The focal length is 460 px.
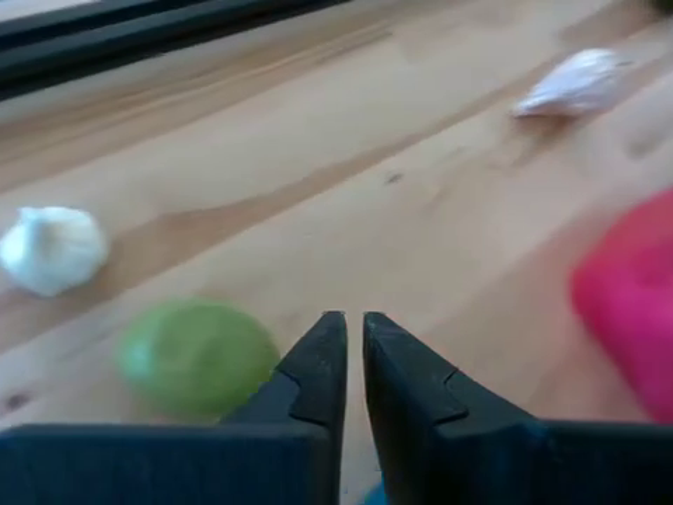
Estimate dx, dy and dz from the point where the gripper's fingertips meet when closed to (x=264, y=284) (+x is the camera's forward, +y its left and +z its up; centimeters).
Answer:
(9.6, 3.8, 0.6)

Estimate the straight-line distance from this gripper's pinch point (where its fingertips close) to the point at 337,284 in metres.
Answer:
0.111

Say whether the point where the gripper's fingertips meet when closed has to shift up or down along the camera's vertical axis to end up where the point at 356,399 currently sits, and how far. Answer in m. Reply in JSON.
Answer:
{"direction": "down", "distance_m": 0.047}

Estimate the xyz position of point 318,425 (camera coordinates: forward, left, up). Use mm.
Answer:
(56, 2, -21)

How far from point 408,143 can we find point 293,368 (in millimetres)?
210

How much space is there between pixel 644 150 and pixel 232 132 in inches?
12.29

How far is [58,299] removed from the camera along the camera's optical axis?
172 millimetres

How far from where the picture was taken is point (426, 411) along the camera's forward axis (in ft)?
0.202

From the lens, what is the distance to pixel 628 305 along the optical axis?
24.7 cm

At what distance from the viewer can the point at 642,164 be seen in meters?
0.345

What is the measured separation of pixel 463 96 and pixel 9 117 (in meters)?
0.244

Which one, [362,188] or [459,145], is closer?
[362,188]

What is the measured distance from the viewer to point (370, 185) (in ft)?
0.797

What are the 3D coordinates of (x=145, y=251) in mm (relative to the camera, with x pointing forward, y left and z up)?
(189, 81, 0)

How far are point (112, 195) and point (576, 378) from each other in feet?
0.860

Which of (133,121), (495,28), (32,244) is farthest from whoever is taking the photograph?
(495,28)

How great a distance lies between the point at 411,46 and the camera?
28.3 centimetres

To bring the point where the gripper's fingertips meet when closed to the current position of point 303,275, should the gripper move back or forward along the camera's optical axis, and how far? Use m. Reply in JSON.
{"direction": "forward", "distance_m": 0.105}

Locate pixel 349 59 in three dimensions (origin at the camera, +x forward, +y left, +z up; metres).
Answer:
(0.261, -0.007, 0.110)

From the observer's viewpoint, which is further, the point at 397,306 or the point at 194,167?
the point at 397,306

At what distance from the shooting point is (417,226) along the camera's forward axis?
0.248 meters

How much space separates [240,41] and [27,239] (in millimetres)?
145

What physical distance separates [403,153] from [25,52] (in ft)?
0.605

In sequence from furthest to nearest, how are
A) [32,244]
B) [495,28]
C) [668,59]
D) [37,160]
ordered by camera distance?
[668,59], [495,28], [37,160], [32,244]

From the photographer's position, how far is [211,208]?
205mm

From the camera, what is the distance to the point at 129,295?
0.182 metres

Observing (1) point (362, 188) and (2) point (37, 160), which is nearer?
(2) point (37, 160)
